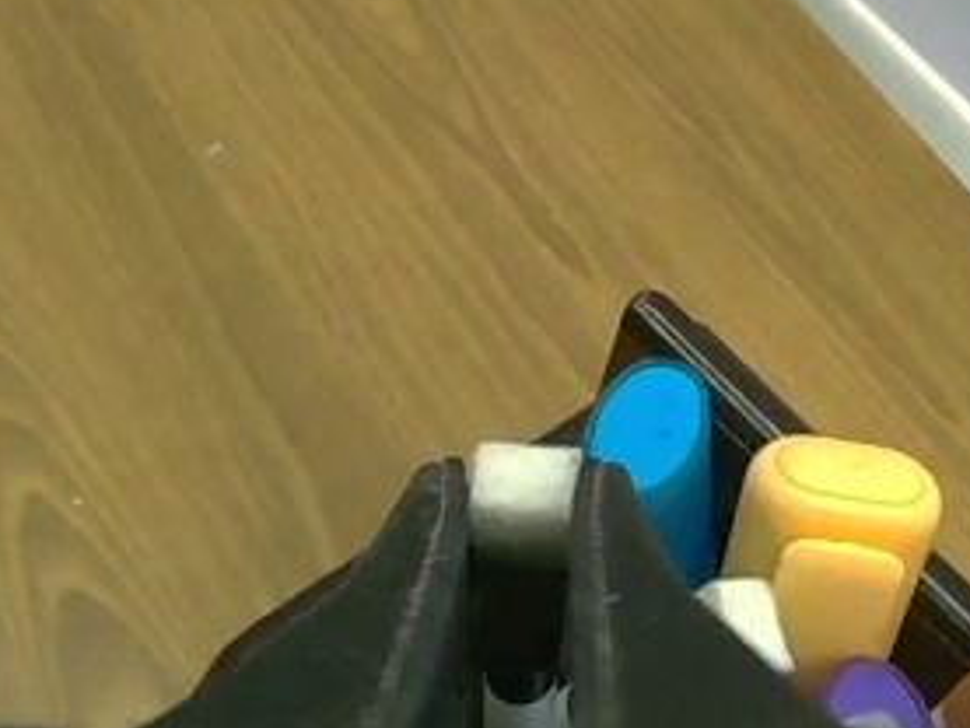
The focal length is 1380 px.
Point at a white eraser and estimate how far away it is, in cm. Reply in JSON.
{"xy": [523, 484], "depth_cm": 13.4}
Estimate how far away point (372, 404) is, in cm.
35.8
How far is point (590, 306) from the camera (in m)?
0.397
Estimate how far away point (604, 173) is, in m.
0.434
